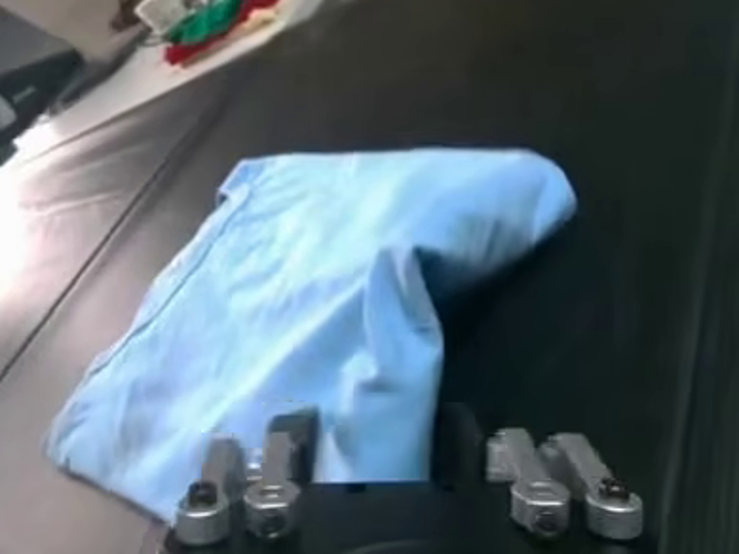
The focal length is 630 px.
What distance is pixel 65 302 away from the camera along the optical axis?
0.564m

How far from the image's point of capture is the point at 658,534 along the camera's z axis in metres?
0.173

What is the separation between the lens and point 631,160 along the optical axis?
27.3cm

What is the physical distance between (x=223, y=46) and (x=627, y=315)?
771 millimetres

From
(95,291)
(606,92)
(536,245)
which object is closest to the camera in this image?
(536,245)

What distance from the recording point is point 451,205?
10.45 inches

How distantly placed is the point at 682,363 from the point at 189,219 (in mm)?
415

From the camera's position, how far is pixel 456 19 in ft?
1.555

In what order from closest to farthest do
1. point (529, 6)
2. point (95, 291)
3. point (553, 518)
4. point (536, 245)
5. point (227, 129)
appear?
point (553, 518) < point (536, 245) < point (529, 6) < point (95, 291) < point (227, 129)

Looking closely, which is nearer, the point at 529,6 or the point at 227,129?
the point at 529,6

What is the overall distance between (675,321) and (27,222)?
2.824 feet

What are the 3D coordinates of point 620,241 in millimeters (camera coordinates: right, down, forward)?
(98, -14, 247)

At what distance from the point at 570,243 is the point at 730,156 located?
68 mm

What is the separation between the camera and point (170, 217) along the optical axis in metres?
0.549

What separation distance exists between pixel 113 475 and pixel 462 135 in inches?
10.66

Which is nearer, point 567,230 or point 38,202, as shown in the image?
point 567,230

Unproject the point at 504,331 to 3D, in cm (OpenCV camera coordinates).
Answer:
(5.4, 2.2, 25.1)

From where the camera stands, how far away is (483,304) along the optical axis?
26.7 centimetres

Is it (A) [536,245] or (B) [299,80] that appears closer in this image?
(A) [536,245]

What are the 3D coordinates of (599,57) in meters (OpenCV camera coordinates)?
(0.124, -0.118, 0.337)

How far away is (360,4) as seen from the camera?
632 millimetres

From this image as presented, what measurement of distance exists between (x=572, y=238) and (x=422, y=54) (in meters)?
0.263

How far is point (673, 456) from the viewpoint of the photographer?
0.603 ft
